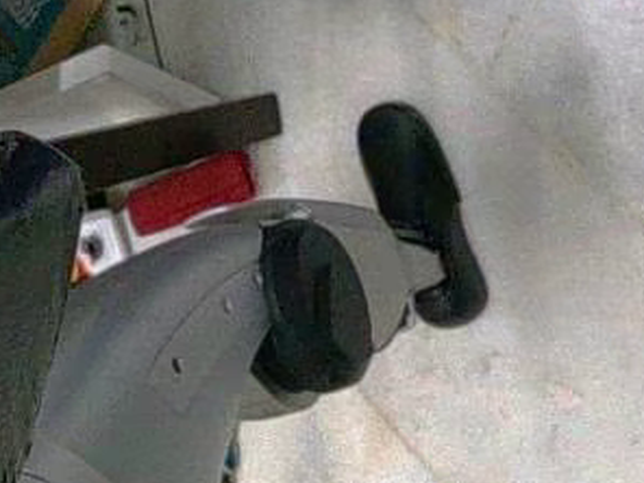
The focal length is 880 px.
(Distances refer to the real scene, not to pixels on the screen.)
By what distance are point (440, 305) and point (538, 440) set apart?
0.132 m

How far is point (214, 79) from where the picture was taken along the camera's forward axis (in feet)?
2.496

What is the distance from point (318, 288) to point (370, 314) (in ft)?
0.212

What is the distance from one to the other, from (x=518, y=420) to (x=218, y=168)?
1.020 feet

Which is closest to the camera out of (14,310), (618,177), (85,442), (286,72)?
(14,310)

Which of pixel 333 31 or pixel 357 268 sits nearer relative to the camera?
pixel 357 268

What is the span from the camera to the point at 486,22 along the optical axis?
64.8cm

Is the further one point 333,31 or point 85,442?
point 333,31

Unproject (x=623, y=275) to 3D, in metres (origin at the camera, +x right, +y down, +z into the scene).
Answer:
(0.217, 0.023, 0.657)

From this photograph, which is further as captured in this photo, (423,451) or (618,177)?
(423,451)

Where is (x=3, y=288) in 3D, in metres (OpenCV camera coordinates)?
(-0.028, 0.004, 0.078)

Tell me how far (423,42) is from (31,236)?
0.614m

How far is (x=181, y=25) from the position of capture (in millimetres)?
763

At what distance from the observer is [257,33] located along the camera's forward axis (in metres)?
0.732

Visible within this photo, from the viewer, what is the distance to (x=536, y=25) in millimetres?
634

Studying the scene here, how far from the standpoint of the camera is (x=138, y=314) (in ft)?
0.976

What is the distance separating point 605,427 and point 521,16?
313 millimetres

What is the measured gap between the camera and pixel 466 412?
2.418 feet

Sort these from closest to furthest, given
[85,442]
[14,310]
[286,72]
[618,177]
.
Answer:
[14,310], [85,442], [618,177], [286,72]

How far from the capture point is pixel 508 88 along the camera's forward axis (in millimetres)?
654

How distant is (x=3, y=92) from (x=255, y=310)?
1.366ft

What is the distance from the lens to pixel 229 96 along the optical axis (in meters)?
0.761

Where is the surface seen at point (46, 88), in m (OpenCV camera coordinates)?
(-0.208, -0.115, 0.656)
